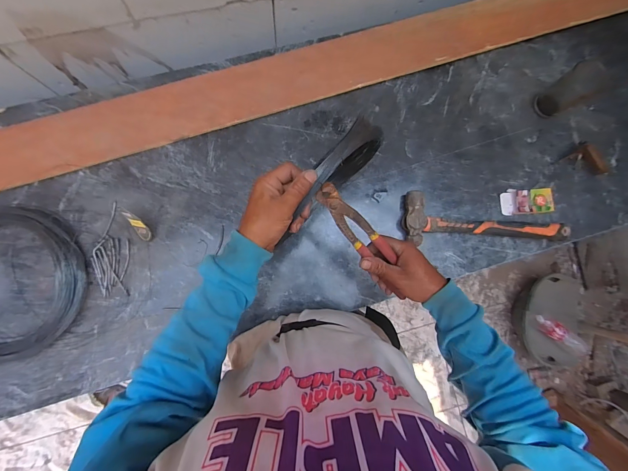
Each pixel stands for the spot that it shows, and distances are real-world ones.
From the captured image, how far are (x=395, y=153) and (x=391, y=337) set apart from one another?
1.309 ft

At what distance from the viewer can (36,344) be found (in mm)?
577

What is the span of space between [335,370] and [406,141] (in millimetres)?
541

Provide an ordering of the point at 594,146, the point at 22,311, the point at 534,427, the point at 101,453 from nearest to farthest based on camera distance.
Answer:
1. the point at 101,453
2. the point at 534,427
3. the point at 22,311
4. the point at 594,146

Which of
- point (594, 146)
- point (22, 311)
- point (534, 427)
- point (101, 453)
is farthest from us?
point (594, 146)

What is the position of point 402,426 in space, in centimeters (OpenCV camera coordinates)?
(7.4, 15.9, 25.6)

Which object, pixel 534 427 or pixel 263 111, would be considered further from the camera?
pixel 263 111

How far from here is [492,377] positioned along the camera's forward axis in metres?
0.378

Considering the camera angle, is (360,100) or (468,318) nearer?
(468,318)

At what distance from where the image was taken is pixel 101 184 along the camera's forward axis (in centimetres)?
64.6

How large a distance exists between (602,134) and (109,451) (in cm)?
104.4

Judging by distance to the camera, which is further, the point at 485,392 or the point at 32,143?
the point at 32,143

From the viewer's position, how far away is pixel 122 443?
29.1 centimetres

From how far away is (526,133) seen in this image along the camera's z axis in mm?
712

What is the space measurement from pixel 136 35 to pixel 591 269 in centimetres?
202.5

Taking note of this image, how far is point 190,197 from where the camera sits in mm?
657

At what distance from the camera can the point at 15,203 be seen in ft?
2.059

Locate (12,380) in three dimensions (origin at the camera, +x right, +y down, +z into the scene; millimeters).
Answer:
(-585, 282, 596)

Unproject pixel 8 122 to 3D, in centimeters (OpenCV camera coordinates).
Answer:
(-63.7, -23.6, 64.1)

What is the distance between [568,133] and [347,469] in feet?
2.748

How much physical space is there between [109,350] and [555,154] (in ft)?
3.438

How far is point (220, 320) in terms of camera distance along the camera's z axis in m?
0.367

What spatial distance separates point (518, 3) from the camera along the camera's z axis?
0.699 m
